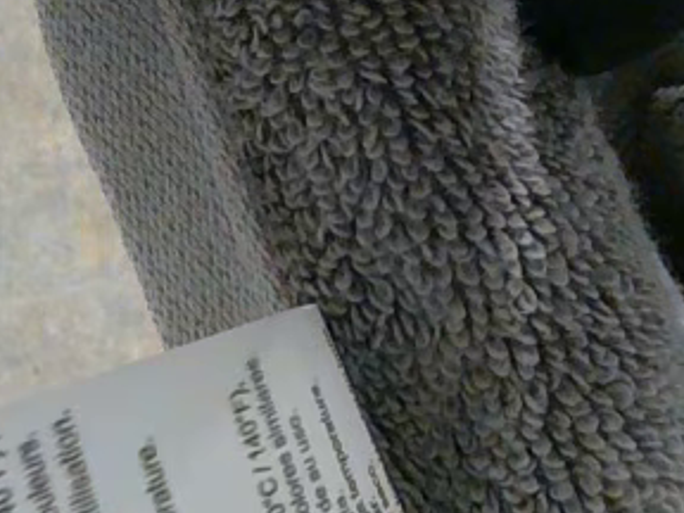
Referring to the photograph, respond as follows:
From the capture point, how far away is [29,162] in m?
0.641

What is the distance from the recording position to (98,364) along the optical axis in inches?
26.45

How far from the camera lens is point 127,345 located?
0.674 m

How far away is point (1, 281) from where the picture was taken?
0.649 meters
